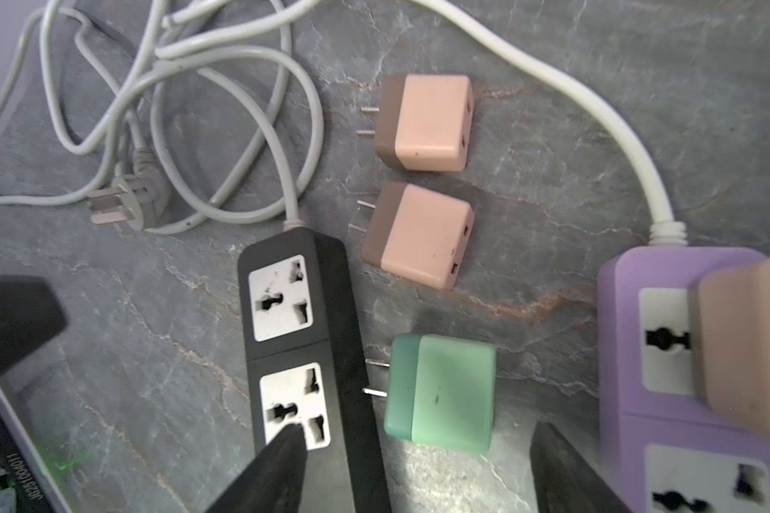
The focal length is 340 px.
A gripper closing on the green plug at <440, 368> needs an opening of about 45 millimetres.
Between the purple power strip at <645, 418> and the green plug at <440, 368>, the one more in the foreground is the purple power strip.
